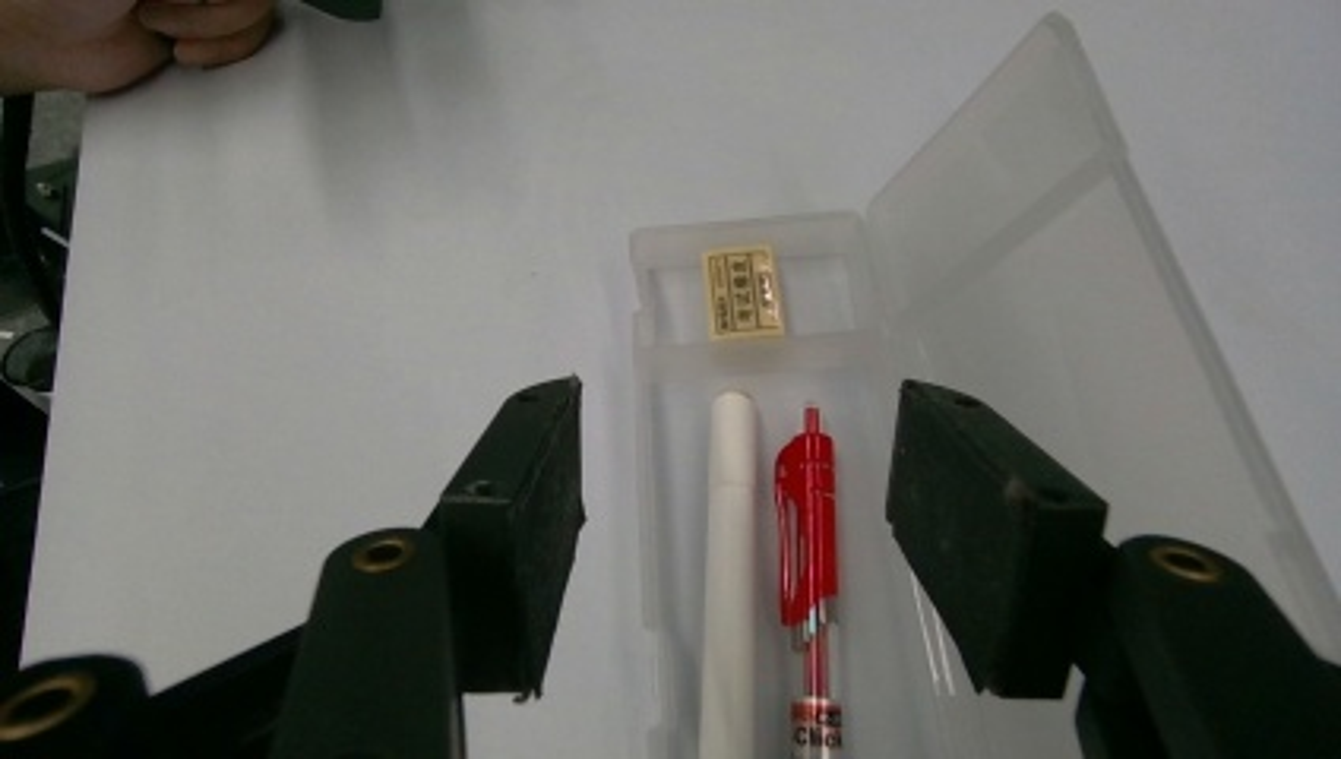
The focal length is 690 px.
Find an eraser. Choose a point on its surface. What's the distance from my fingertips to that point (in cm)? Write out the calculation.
Where the fingertips would meet: at (723, 419), depth: about 11.2 cm
Eraser: at (744, 292), depth: about 20.8 cm
Ahead = object depth - fingertip depth = 20.8 - 11.2 = 9.6 cm
Right of the fingertips: about 1.4 cm
Down from the fingertips: about -3.3 cm
Total distance = sqrt(ahead^2 + right^2 + down^2) = sqrt(9.6^2 + 1.4^2 + (-3.3)^2) = 10.2 cm
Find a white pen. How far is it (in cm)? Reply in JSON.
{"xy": [729, 539], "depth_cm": 18.2}
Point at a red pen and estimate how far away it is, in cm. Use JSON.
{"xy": [808, 539], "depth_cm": 17.6}
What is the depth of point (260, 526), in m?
0.198
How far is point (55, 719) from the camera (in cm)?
5.1
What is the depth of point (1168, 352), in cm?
11.7
